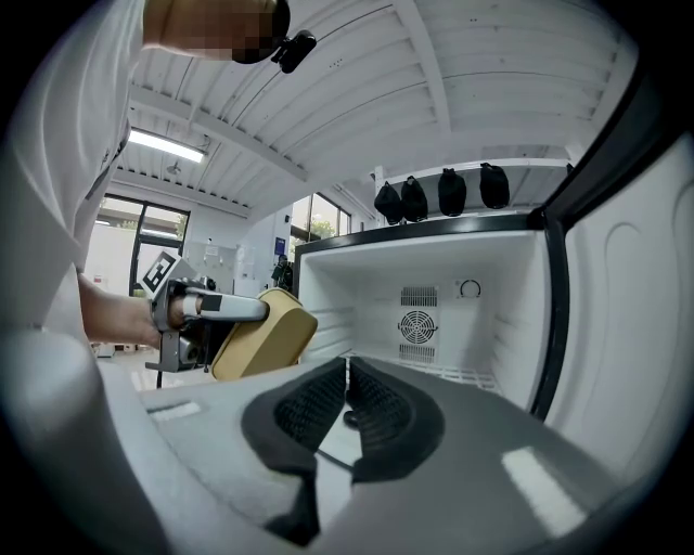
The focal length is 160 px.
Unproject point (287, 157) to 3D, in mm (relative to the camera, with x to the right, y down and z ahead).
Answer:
(-836, -1670, 1949)

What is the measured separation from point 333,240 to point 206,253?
3.254 metres

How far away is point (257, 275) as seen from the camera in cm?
347.5

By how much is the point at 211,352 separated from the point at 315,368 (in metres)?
0.184

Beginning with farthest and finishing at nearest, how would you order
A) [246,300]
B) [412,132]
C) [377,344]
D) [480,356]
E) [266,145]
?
[266,145]
[412,132]
[377,344]
[480,356]
[246,300]

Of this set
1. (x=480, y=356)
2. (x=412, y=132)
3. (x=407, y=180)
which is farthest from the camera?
(x=412, y=132)

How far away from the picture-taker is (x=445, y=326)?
0.343 meters

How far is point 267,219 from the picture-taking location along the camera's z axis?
3.760m

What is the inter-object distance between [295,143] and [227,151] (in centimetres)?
97.7

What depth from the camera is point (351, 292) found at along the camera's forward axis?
0.456 meters

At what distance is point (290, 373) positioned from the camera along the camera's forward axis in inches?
3.04

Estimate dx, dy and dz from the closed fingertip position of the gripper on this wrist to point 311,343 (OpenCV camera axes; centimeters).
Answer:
(-6.7, 8.8, 21.9)

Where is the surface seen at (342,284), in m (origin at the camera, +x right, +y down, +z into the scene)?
(-0.013, 0.023, 0.416)

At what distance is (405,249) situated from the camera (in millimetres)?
231

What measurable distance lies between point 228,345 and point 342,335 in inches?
11.47

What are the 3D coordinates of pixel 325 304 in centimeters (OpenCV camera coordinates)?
(-4.8, 6.4, 36.6)

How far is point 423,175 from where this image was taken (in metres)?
0.856

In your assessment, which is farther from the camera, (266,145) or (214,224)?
(214,224)

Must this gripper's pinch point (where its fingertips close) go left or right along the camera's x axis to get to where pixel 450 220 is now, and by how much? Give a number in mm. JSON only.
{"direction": "right", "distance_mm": 136}

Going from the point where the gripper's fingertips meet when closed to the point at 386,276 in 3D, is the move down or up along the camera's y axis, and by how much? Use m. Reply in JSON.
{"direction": "up", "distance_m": 0.050}

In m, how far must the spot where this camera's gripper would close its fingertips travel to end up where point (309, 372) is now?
0.028

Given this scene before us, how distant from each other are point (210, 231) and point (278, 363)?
3.649 m

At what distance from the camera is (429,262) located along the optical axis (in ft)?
1.020

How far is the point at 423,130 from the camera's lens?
1373 millimetres

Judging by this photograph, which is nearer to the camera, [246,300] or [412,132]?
[246,300]

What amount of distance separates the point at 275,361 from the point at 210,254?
329.6cm

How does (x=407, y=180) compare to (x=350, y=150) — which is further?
(x=350, y=150)
